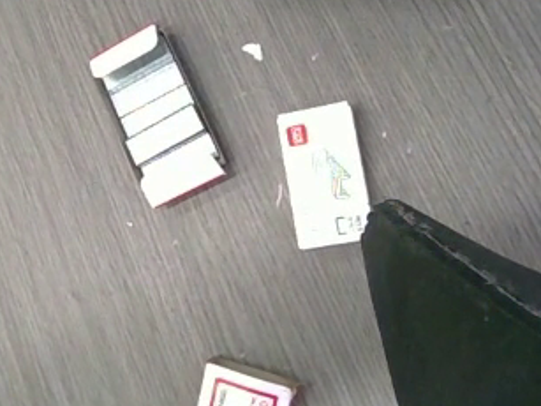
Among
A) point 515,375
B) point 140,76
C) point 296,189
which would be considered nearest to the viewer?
point 515,375

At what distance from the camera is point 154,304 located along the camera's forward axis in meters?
0.345

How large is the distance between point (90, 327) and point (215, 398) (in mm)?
70

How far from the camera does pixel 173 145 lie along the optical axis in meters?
0.332

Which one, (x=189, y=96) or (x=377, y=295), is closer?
(x=377, y=295)

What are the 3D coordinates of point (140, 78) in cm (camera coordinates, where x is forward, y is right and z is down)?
(34.0, -6.0, -5.6)

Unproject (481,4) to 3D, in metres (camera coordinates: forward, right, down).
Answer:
(0.322, 0.086, -0.082)

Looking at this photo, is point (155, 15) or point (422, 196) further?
point (155, 15)

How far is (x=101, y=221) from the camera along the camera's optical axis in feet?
1.153

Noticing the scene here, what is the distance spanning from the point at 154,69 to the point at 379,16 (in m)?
0.101

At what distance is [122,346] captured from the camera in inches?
13.68

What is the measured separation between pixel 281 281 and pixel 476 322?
0.228 m

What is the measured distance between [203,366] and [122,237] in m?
0.067

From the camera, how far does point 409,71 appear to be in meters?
0.327

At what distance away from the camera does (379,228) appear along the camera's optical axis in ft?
0.489

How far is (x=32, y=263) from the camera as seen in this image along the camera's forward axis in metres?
0.357

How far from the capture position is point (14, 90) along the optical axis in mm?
363

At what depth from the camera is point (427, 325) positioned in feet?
0.412

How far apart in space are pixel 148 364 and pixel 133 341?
1.2 centimetres

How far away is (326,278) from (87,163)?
12.2cm

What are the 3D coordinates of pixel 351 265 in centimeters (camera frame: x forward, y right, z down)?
(32.9, 3.2, 2.5)

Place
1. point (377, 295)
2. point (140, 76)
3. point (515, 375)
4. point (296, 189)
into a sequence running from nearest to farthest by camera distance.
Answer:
point (515, 375) < point (377, 295) < point (296, 189) < point (140, 76)
